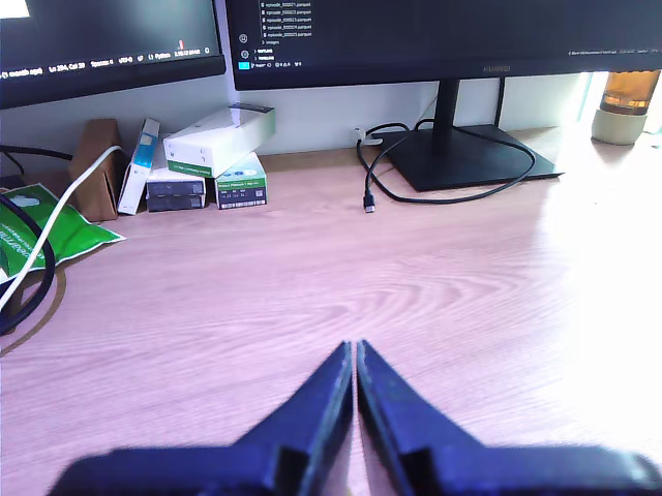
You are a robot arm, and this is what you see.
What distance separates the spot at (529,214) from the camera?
That's 46 centimetres.
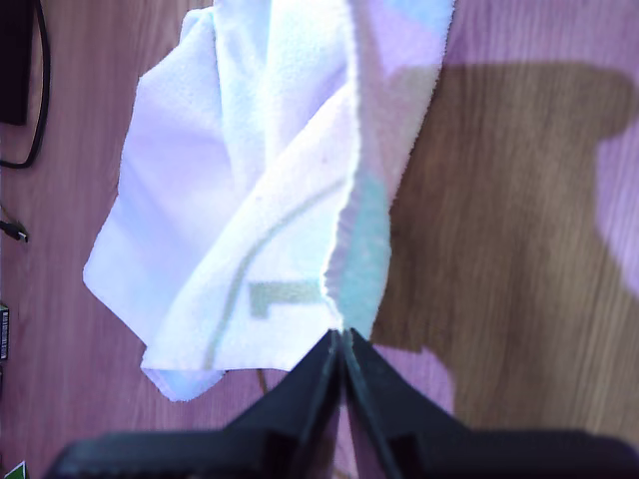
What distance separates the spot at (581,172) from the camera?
That's 17 centimetres.
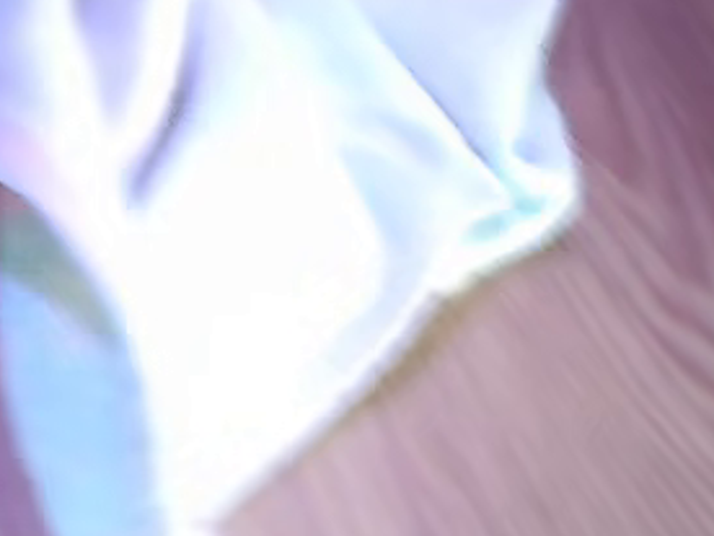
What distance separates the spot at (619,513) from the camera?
That's 26 centimetres.
